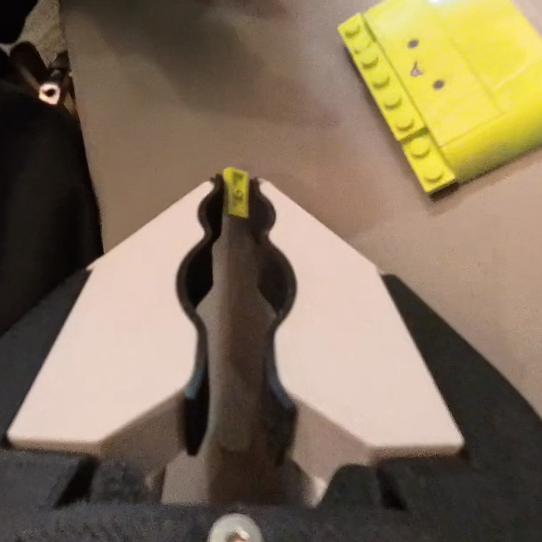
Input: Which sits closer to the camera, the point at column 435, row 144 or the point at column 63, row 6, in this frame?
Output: The point at column 435, row 144
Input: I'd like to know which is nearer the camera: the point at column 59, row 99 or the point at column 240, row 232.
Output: The point at column 240, row 232
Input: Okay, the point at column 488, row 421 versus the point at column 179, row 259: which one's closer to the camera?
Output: The point at column 488, row 421
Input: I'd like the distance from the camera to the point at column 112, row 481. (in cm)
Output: Approximately 6.0 cm
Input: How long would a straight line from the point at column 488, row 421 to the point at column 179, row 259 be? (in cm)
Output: Approximately 6.1 cm
